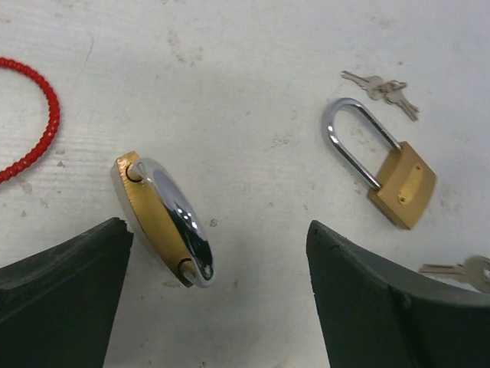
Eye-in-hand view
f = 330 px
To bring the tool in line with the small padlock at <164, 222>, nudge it left.
